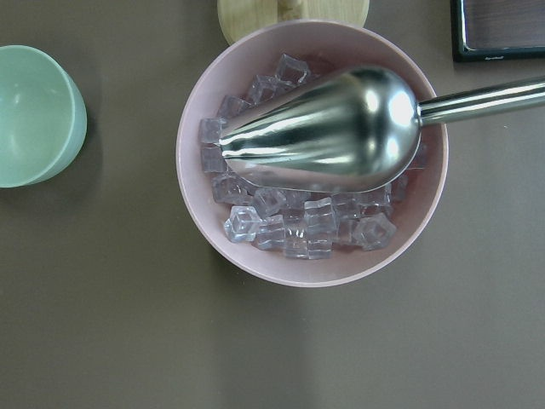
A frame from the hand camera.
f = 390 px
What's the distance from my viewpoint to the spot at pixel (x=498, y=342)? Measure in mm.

That's 356mm.

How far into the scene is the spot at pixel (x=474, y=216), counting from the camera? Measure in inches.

About 14.4in.

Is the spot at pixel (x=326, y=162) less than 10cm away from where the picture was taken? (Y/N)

N

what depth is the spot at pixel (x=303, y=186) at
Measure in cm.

31.0cm.

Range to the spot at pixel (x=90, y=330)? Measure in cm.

The depth is 40.2cm.

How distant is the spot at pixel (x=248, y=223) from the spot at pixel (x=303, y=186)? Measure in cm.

~5.6cm

